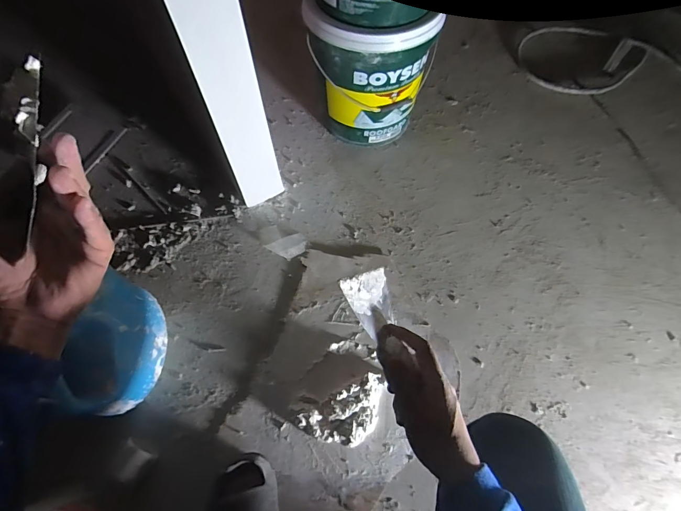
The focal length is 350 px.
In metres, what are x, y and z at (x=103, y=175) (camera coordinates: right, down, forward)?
(-0.638, -0.216, 0.944)

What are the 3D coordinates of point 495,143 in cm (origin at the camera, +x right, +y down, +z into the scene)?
(44.9, -32.4, 101.6)

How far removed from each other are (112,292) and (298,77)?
82.6 centimetres

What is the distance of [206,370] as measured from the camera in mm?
736

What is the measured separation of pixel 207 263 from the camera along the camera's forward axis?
842 mm

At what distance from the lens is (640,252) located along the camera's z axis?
873mm

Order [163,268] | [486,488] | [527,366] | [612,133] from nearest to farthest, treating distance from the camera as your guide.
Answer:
[486,488], [527,366], [163,268], [612,133]

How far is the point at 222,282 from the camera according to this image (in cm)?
82.0

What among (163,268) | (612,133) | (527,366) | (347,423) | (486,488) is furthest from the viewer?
(612,133)

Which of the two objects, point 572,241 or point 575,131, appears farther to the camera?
point 575,131

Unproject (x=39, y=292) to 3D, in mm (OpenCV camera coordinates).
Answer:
(-228, 28, 266)

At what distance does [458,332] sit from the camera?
30.01 inches

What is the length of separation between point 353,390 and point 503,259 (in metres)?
0.475

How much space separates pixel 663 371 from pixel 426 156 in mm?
732

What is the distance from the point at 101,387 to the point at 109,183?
59.4 centimetres

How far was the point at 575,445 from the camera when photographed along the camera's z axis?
2.213 feet

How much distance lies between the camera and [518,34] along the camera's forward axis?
1218 millimetres

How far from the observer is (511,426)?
46.3 cm

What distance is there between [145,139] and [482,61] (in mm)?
1100

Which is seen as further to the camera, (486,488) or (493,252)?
(493,252)

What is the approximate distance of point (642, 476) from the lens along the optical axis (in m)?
0.659

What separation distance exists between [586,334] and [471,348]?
0.260m
